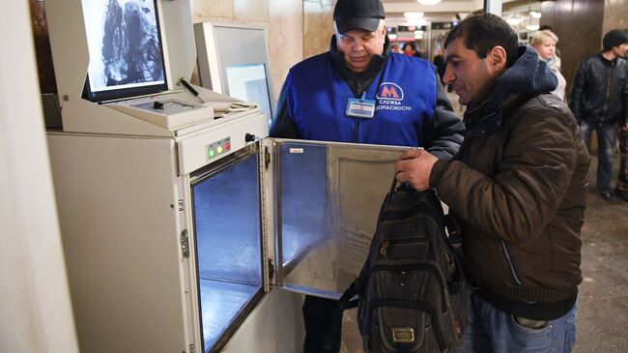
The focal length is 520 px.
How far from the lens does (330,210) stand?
2.13 m

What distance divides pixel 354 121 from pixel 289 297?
35.8 inches

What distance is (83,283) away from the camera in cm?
167

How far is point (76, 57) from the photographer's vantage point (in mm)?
1472

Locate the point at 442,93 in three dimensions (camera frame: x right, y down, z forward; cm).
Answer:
(55, -35, 221)

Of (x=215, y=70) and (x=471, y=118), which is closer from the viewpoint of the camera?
(x=471, y=118)

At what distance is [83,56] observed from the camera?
57.7 inches

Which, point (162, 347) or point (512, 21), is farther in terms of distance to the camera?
point (512, 21)

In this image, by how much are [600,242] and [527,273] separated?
3519 mm

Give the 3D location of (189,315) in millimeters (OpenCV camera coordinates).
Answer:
(-384, 431, 1605)

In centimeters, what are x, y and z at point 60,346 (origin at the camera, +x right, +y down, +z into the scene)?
(-49, 33, 100)

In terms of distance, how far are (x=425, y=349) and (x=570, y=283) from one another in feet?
1.58

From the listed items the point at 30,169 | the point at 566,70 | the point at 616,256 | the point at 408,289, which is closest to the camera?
the point at 30,169

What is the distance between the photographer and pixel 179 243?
4.95 ft

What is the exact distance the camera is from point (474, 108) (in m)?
1.53

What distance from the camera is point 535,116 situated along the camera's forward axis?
1.36 meters

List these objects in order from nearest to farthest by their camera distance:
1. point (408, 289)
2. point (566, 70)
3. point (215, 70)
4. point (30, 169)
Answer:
point (30, 169) < point (408, 289) < point (215, 70) < point (566, 70)

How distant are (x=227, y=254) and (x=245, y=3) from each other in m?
1.82

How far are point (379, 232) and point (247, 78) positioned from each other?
68.6 inches

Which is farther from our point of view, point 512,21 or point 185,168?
point 512,21

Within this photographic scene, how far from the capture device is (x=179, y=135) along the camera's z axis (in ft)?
4.77

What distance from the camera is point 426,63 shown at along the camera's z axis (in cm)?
221

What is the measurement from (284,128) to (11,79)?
57.1 inches
